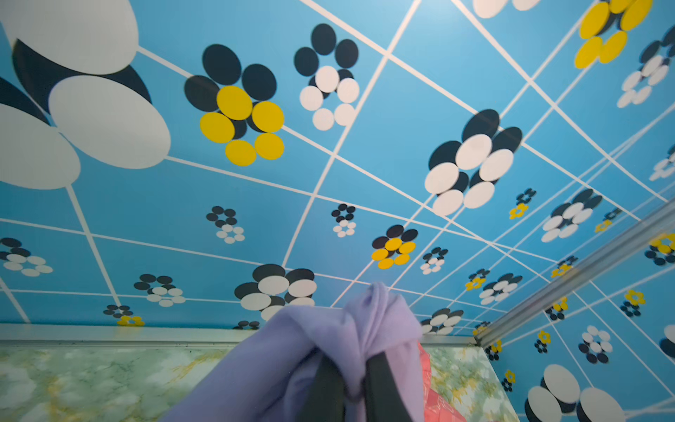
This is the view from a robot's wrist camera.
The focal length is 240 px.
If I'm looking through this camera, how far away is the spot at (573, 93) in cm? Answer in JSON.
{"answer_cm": 32.1}
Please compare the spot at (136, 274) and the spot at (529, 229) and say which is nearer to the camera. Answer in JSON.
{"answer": "spot at (136, 274)"}
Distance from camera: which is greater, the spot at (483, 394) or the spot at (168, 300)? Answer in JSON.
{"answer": "spot at (483, 394)"}
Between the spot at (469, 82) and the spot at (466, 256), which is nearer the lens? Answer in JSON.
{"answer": "spot at (469, 82)"}
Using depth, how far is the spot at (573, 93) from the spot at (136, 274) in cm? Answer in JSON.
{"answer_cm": 67.5}
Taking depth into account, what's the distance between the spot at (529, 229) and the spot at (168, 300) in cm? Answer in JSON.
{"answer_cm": 70.4}
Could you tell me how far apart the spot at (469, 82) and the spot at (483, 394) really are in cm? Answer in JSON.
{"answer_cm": 77.0}
